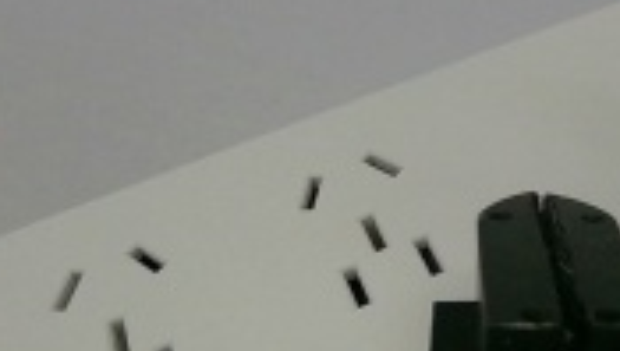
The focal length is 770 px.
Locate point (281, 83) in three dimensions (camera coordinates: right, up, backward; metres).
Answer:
(-0.006, 0.023, -0.202)

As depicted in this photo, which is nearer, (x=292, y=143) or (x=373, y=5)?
(x=292, y=143)

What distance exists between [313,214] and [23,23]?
0.492ft

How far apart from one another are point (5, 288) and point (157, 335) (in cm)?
3.2

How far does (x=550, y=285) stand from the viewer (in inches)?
3.11

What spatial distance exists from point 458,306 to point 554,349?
0.69 inches

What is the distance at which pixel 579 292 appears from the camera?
7.6 centimetres

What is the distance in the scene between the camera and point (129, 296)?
135 mm

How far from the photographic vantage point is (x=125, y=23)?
0.781 ft

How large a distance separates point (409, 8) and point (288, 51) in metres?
0.034

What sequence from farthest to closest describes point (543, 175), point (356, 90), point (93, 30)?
point (93, 30), point (356, 90), point (543, 175)

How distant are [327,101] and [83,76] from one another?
0.071 m

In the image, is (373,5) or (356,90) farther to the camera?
(373,5)

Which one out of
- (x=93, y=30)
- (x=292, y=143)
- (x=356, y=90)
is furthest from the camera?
(x=93, y=30)

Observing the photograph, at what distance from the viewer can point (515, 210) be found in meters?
0.102

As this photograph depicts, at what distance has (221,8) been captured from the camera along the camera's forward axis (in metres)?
0.232

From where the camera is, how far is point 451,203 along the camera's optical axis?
0.426 feet

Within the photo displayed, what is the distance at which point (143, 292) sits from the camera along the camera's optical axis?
134 millimetres

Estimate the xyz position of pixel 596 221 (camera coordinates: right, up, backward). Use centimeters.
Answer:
(3.5, -0.6, -8.9)

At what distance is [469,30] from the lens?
0.199 m

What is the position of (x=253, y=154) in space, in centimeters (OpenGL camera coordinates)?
(-1.0, 0.4, -15.0)

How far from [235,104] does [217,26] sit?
3.5cm
